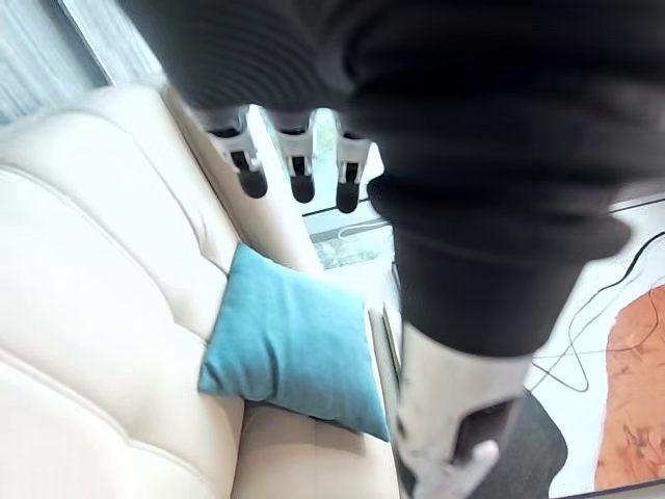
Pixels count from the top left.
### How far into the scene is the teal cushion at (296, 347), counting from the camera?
55.6 centimeters

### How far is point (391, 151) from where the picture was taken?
6.2 centimeters

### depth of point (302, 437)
59.2 centimeters

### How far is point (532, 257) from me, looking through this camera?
6.4 centimeters

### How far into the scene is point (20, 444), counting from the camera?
24.2 centimeters

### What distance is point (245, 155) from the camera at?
14.8 centimeters

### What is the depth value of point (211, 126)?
11.4 centimeters

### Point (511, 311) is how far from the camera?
7.0 centimeters

